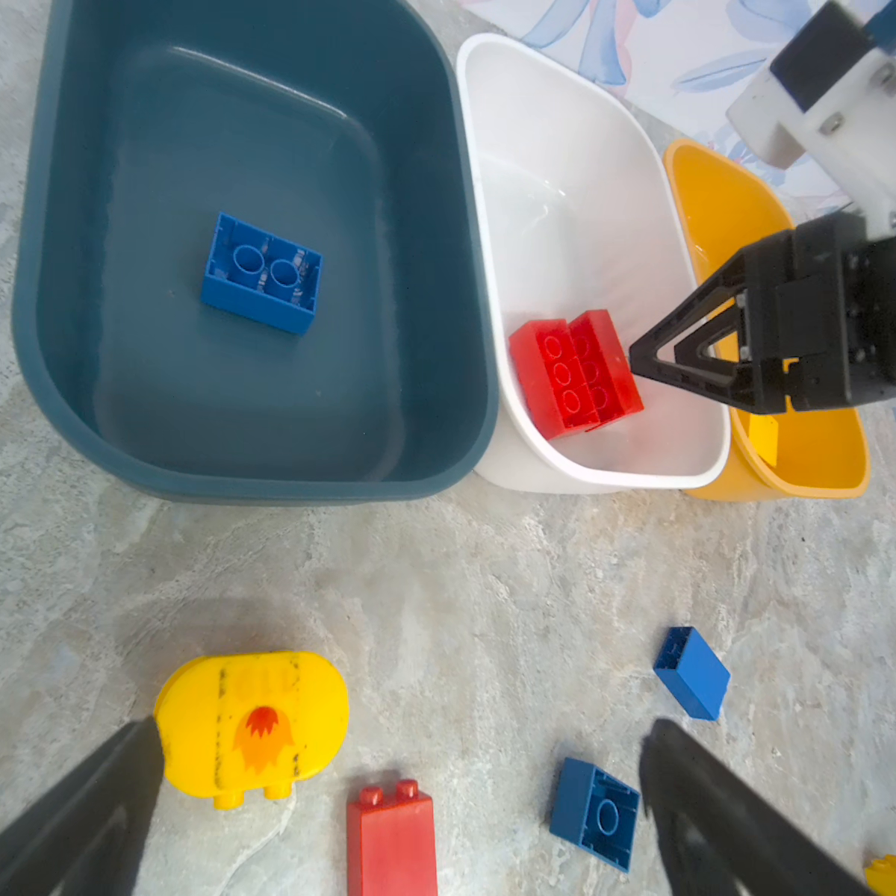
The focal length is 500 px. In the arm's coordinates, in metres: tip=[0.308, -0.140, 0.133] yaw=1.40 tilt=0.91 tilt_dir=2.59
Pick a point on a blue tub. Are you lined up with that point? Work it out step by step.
Blue tub: pixel (274, 113)
Going straight down, the gripper lands at: (278, 710)
Gap right in the image: about -0.021 m
Gap up in the image: about 0.272 m
Image right, in the arm's axes = (cos(yaw), sin(yaw)) = (cos(1.40), sin(1.40)) = (0.170, 0.985)
Image up, in the arm's axes = (-sin(yaw), cos(yaw)) = (-0.985, 0.170)
Move = gap right * image right + gap up * image up = -0.021 * (0.170, 0.985) + 0.272 * (-0.985, 0.170) = (-0.271, 0.026) m
Target = tip + move = (0.308, -0.140) + (-0.271, 0.026) = (0.037, -0.114) m
Distance to move = sqrt((-0.271)^2 + 0.026^2) = 0.272 m
Lined up (within 0.02 m)? 0.272 >= 0.02, so no
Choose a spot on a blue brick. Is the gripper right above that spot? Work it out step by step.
Blue brick: pixel (593, 816)
Going straight down, the gripper lands at: (278, 710)
Gap right in the image: about 0.149 m
Gap up in the image: about -0.048 m
Image right, in the arm's axes = (cos(yaw), sin(yaw)) = (cos(1.40), sin(1.40)) = (0.170, 0.985)
Image up, in the arm's axes = (-sin(yaw), cos(yaw)) = (-0.985, 0.170)
Move = gap right * image right + gap up * image up = 0.149 * (0.170, 0.985) + (-0.048) * (-0.985, 0.170) = (0.073, 0.139) m
Target = tip + move = (0.308, -0.140) + (0.073, 0.139) = (0.381, -0.001) m
Distance to move = sqrt(0.073^2 + 0.139^2) = 0.157 m
Lined up (within 0.02 m)? 0.157 >= 0.02, so no
